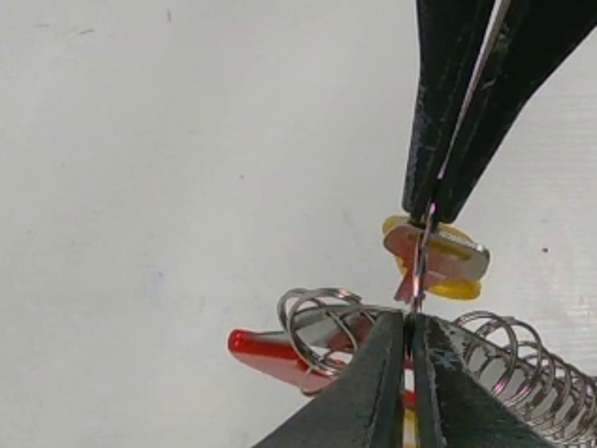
Is the spot at pixel <219, 441> nearer the camera than the spot at pixel <194, 160>, or is it the reverse? Use a full sentence. Answer: From the camera's viewpoint, the closer of the spot at pixel <219, 441> and the spot at pixel <194, 160> is the spot at pixel <219, 441>.
Camera distance of the spot at pixel <518, 279>? A rough figure will do. Tell me briefly. Answer: The depth of the spot at pixel <518, 279> is 39 cm.
Tell me: the spot at pixel <556, 21> or the spot at pixel <100, 319>, which is nearer the camera? Use a full sentence. Answer: Of the spot at pixel <556, 21> and the spot at pixel <100, 319>, the camera is closer to the spot at pixel <556, 21>.
How far back from the lens is the spot at pixel <194, 377>? A rough figure will do. Use a full sentence. Answer: The distance from the camera to the spot at pixel <194, 377> is 43 cm.
Tell me the distance from the camera to the spot at pixel <592, 213>. A rough figure will do. Use a full sentence. Answer: The distance from the camera to the spot at pixel <592, 213> is 39 cm.
Estimate how far the spot at pixel <219, 441> lies from the spot at pixel <518, 279> in the physical scene. A rough figure will do. Use a full sentence. Answer: From the spot at pixel <518, 279> to the spot at pixel <219, 441> it is 18 cm.
